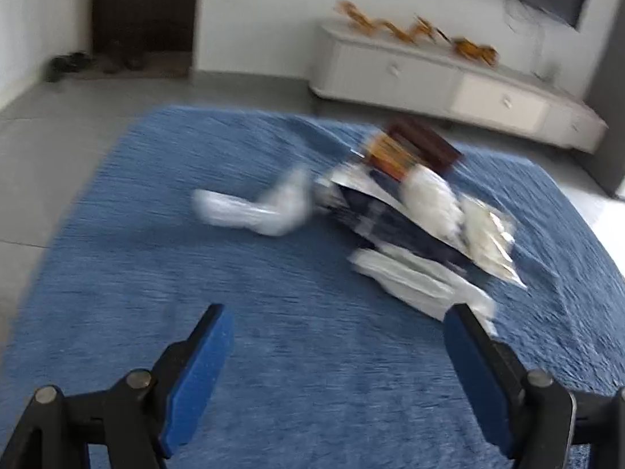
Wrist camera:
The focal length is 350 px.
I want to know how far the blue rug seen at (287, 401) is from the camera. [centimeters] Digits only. 18.5
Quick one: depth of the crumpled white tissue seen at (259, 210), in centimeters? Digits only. 26.1
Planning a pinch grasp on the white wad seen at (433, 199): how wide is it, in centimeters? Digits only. 6.4
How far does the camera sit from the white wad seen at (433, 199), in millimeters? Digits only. 282
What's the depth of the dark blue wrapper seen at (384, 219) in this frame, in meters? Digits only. 0.281
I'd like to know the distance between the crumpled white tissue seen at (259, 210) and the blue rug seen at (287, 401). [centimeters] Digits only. 14.0
